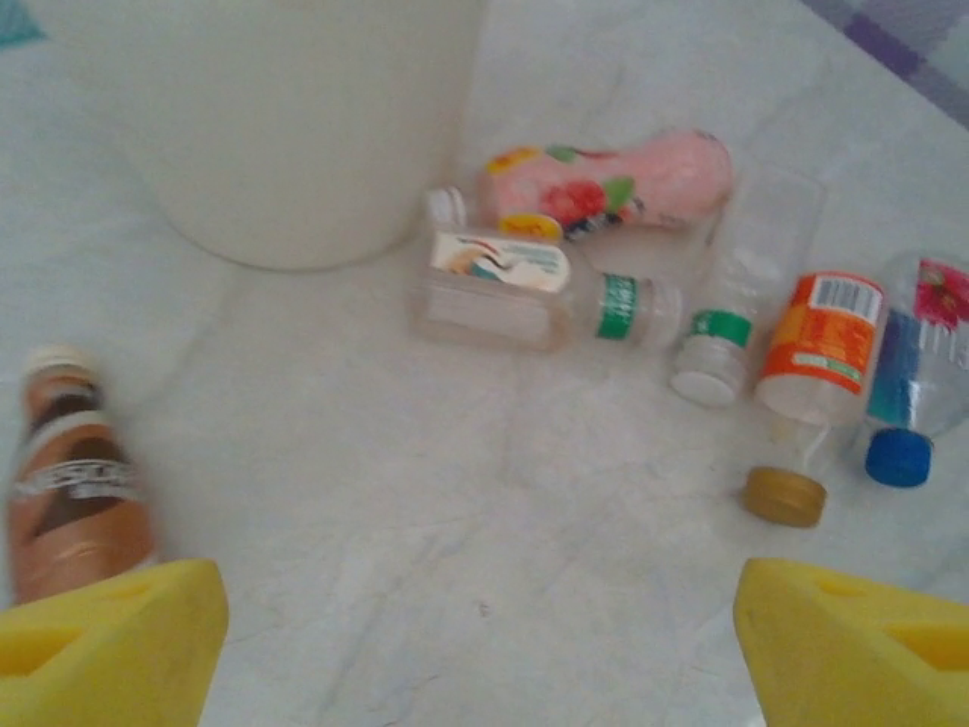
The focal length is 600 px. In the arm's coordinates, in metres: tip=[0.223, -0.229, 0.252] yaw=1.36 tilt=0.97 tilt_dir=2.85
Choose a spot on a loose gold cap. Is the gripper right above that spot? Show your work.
Loose gold cap: pixel (785, 496)
Spot straight below the gripper: (423, 665)
Gap right in the image ≈ 0.186 m
Gap up in the image ≈ 0.079 m
Image right, in the arm's axes = (cos(yaw), sin(yaw)) = (cos(1.36), sin(1.36)) = (0.209, 0.978)
Image up, in the arm's axes = (-sin(yaw), cos(yaw)) = (-0.978, 0.209)
Move = gap right * image right + gap up * image up = 0.186 * (0.209, 0.978) + 0.079 * (-0.978, 0.209) = (-0.038, 0.198) m
New position = tip + move = (0.223, -0.229) + (-0.038, 0.198) = (0.185, -0.031) m
Length of the move = sqrt((-0.038)^2 + 0.198^2) = 0.202 m
Lined up (within 0.02 m)? 0.202 >= 0.02, so no
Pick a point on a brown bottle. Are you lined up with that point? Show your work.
Brown bottle: pixel (68, 494)
Spot straight below the gripper: (423, 665)
Gap right in the image ≈ -0.159 m
Gap up in the image ≈ 0.062 m
Image right, in the arm's axes = (cos(yaw), sin(yaw)) = (cos(1.36), sin(1.36)) = (0.209, 0.978)
Image up, in the arm's axes = (-sin(yaw), cos(yaw)) = (-0.978, 0.209)
Move = gap right * image right + gap up * image up = -0.159 * (0.209, 0.978) + 0.062 * (-0.978, 0.209) = (-0.094, -0.143) m
New position = tip + move = (0.223, -0.229) + (-0.094, -0.143) = (0.129, -0.372) m
Length of the move = sqrt((-0.094)^2 + (-0.143)^2) = 0.171 m
Lined up (within 0.02 m)? 0.171 >= 0.02, so no
